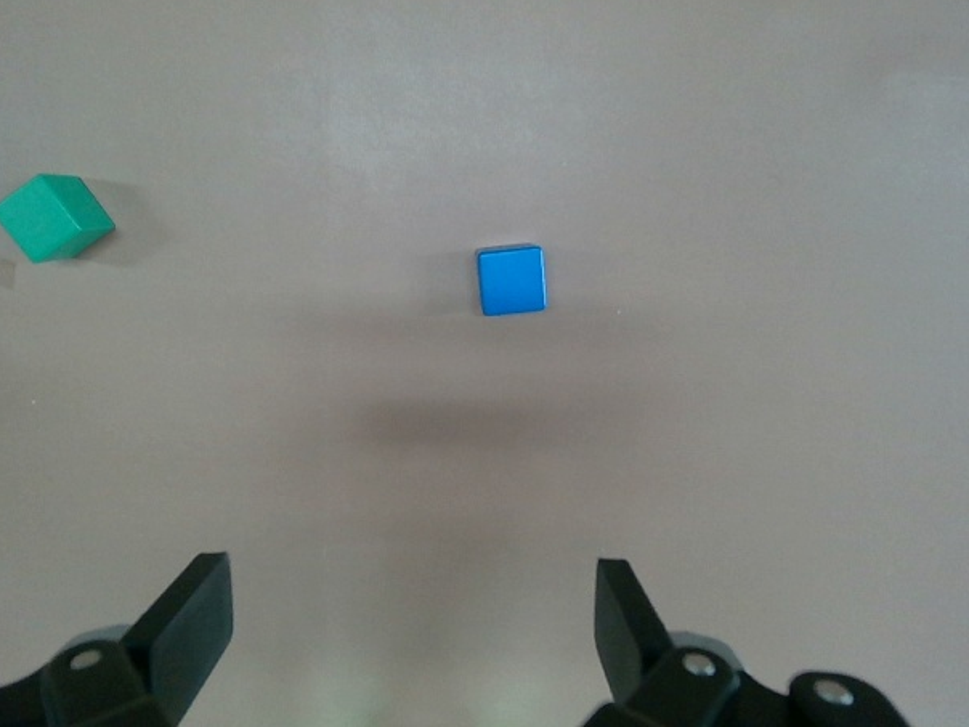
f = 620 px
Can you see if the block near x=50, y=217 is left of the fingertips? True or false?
True.
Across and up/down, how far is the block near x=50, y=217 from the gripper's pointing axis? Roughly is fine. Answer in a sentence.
The sideways and vertical offset from the gripper's axis to the block near x=50, y=217 is 291 mm to the left and 119 mm up.
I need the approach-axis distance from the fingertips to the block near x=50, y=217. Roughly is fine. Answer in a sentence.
The forward distance from the fingertips along the approach axis to the block near x=50, y=217 is 313 mm.
